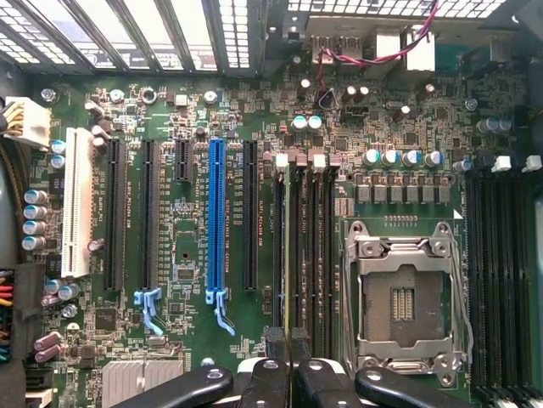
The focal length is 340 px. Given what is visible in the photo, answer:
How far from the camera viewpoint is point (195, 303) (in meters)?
0.21

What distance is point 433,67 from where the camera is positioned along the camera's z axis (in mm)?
192

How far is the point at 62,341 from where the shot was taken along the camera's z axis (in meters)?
0.20

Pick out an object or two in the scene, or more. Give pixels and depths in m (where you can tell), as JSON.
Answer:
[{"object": "CPU socket", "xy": [403, 302], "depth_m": 0.210}, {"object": "ram", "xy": [287, 254]}]

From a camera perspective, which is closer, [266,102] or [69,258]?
[69,258]

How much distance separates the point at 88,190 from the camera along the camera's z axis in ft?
0.66

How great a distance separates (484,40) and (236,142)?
16.5 centimetres

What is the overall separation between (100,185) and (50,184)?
3.0 cm

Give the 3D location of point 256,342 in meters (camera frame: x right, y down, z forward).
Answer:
(-0.009, 0.083, 0.206)

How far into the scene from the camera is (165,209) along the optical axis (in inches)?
8.20

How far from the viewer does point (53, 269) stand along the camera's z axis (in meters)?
0.20

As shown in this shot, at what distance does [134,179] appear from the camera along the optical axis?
208mm

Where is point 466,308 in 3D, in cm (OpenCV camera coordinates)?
(12.6, 6.5, 21.3)

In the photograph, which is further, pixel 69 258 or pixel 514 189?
pixel 514 189

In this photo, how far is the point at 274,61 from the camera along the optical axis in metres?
0.21

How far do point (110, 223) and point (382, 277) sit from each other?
170 millimetres

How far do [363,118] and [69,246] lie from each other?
0.20m
